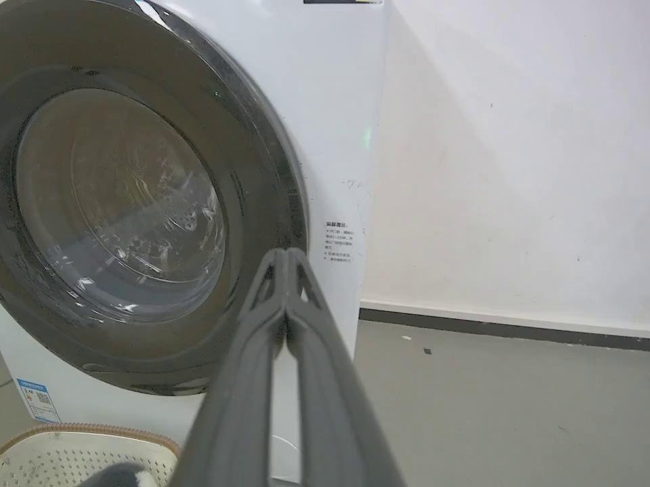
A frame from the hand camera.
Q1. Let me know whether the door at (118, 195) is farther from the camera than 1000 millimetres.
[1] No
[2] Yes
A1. [1]

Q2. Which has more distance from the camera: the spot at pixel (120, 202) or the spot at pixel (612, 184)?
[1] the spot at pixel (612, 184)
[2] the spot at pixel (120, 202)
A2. [1]

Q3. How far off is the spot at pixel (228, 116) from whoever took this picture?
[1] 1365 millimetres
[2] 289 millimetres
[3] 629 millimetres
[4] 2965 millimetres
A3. [2]

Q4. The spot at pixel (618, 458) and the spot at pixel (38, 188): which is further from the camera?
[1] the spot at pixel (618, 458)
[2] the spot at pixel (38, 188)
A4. [1]

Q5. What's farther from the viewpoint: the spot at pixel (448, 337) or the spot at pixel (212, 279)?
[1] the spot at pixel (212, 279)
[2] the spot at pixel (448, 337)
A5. [2]

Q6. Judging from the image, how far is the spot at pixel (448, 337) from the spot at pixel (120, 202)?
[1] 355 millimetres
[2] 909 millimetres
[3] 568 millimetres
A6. [2]

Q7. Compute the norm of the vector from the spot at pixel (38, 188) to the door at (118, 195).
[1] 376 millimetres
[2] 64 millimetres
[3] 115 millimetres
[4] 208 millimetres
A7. [3]

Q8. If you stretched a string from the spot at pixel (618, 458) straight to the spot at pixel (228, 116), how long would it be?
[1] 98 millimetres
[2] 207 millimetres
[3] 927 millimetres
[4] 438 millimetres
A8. [3]

